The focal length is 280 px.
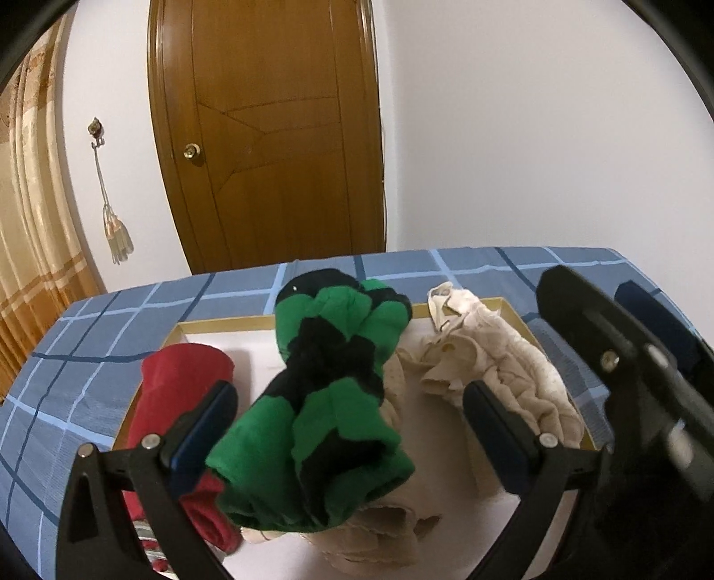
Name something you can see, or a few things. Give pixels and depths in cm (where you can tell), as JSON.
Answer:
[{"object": "red rolled garment", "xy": [178, 379], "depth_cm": 14.3}, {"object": "blue checked bedcover", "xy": [89, 357]}, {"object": "green-and-black rolled garment", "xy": [330, 401], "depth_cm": 7.0}, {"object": "drawer", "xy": [222, 321], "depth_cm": 22.4}]

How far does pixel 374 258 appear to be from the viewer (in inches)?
13.67

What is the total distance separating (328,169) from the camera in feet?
3.289

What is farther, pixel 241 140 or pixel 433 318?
pixel 241 140

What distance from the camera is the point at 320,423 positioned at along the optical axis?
0.065 m

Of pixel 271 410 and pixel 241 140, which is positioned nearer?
pixel 271 410

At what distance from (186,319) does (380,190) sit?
1.069 metres

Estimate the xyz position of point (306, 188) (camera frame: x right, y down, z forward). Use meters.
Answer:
(-0.171, -0.468, 1.012)

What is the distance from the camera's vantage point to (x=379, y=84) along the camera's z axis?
0.857 metres

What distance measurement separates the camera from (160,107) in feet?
1.942

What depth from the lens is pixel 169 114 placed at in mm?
627

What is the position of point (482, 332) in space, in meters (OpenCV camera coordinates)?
(0.076, 0.016, 0.144)

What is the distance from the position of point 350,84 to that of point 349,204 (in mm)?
531

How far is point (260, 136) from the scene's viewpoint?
0.827 metres

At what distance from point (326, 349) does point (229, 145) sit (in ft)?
3.334

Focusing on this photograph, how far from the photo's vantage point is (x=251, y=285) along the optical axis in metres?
0.321

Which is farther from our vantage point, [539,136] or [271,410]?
[539,136]

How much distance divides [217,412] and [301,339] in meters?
0.042
